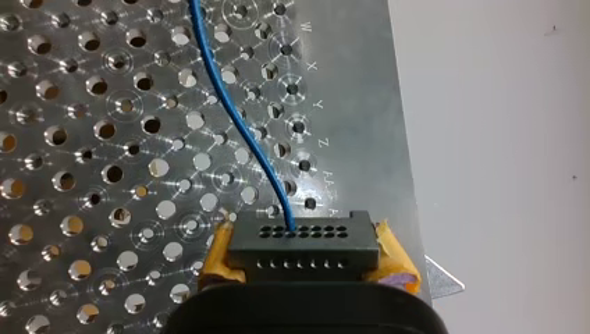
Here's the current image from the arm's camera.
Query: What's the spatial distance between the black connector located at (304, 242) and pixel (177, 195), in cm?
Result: 10.1cm
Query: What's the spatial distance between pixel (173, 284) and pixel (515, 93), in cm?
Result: 27.5cm
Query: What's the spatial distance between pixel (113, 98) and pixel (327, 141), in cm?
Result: 10.5cm
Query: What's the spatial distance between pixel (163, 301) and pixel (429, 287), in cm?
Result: 15.3cm
